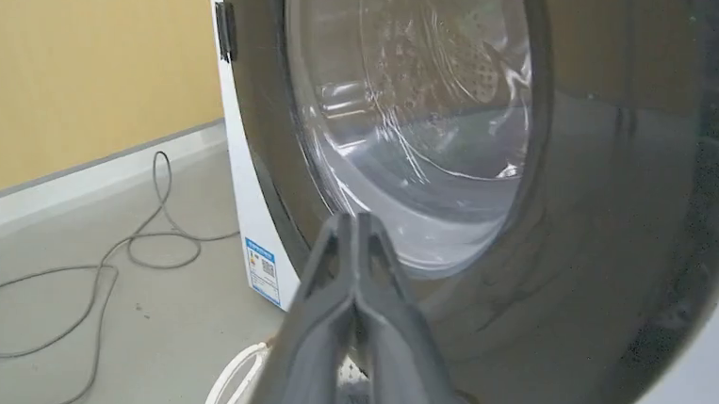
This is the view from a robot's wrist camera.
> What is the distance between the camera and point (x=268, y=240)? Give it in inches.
26.7 in
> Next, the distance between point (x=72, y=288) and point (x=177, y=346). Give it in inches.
10.4 in
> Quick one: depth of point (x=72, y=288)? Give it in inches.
32.0 in
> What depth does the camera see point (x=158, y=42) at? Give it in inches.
41.5 in
